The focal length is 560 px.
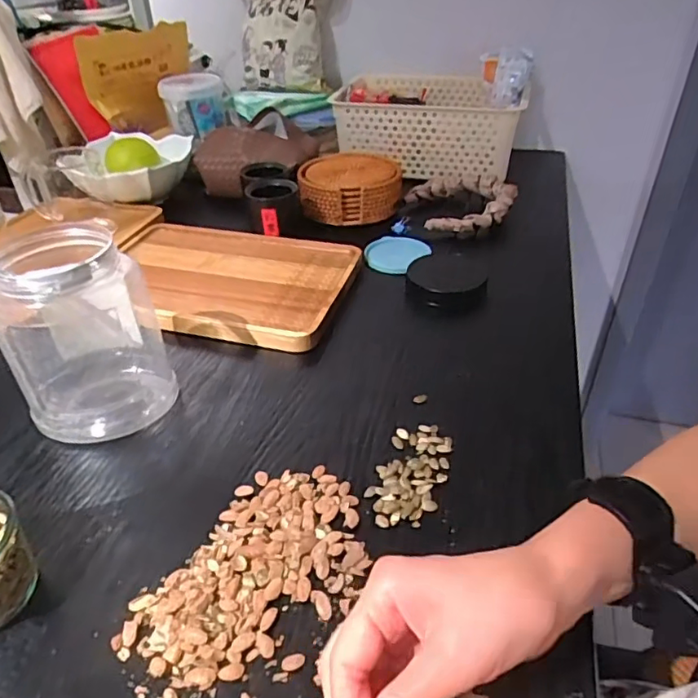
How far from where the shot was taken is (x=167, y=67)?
2.965 ft

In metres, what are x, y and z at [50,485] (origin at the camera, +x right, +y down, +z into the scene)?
(-0.228, 0.104, 0.427)

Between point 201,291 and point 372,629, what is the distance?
45.1 centimetres

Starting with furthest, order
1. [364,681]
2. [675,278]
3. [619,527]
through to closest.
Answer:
[675,278] > [619,527] > [364,681]

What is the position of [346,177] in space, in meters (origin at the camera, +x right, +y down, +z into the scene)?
(-0.004, -0.235, 0.763)

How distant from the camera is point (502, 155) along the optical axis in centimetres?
83.3

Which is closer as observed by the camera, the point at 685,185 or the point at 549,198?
the point at 549,198

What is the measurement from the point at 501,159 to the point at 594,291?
1.918 ft

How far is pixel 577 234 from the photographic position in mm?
1223

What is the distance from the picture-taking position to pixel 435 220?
729 mm

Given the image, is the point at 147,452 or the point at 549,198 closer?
the point at 147,452

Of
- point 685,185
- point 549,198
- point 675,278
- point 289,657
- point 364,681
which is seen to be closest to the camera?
point 364,681

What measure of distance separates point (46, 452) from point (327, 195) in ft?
1.537

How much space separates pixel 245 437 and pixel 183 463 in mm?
53

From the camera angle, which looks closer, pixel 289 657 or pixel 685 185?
pixel 289 657

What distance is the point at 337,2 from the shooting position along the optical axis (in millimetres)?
958

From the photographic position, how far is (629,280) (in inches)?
49.17

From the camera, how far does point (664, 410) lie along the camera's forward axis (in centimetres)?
146.5

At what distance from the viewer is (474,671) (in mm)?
232

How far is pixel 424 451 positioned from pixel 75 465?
10.93 inches

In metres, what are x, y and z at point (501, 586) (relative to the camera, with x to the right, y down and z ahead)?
(0.067, 0.104, 0.245)

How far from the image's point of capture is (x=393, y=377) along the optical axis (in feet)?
1.697

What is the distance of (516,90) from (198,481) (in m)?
0.757
